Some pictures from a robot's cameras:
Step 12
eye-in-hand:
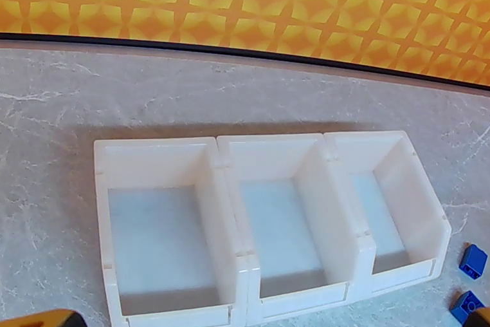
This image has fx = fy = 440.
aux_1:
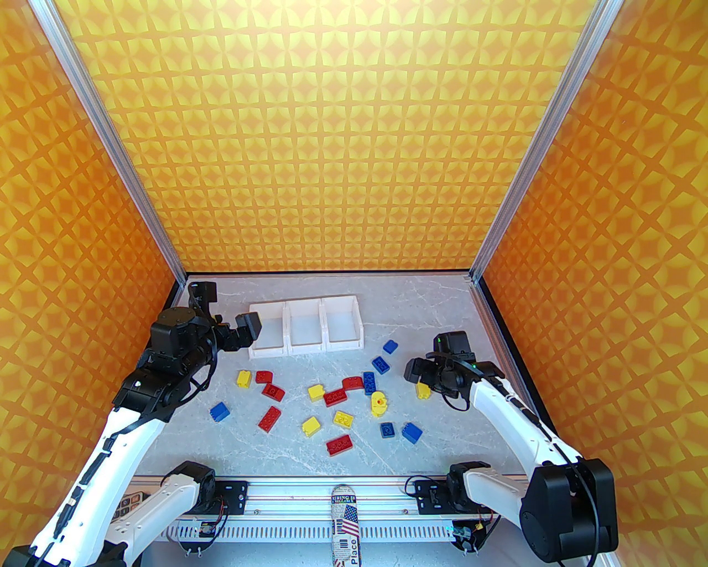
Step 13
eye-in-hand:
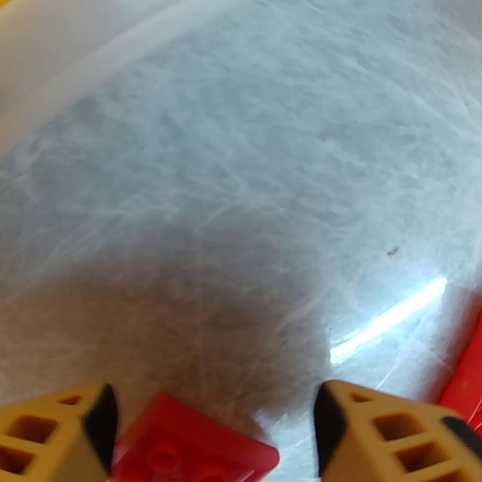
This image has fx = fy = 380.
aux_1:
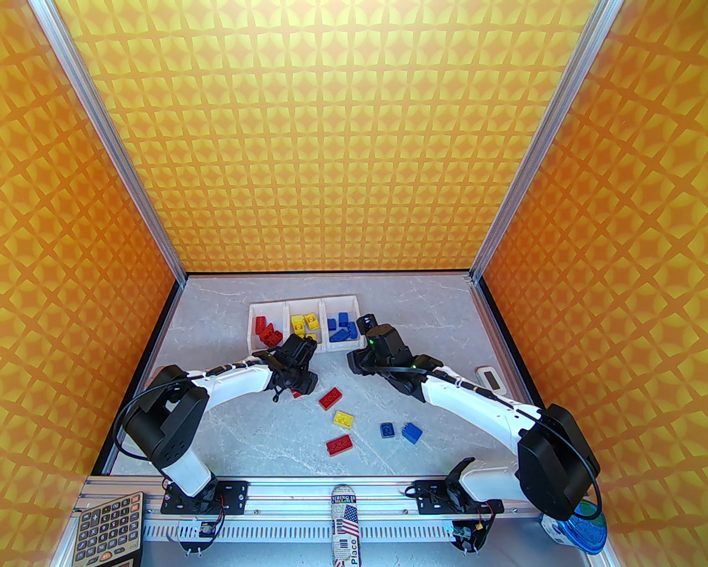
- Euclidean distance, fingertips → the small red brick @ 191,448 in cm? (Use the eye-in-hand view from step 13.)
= 2.1
